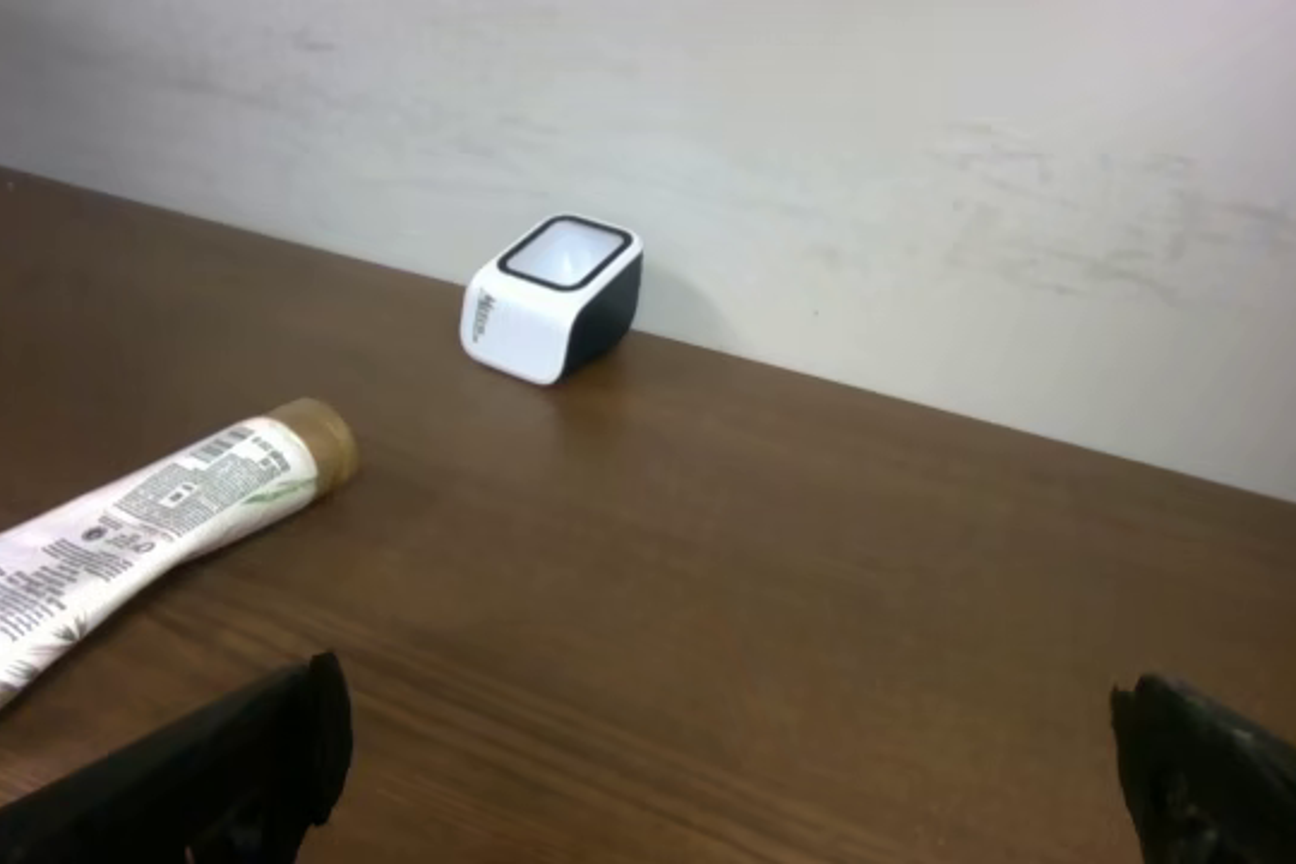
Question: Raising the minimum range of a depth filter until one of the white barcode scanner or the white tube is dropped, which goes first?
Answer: the white tube

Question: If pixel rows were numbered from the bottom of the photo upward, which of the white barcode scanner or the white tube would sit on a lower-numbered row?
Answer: the white tube

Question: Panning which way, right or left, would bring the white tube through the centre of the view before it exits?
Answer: left

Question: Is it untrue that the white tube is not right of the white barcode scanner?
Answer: no

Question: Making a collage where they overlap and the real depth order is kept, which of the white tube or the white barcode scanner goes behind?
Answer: the white barcode scanner

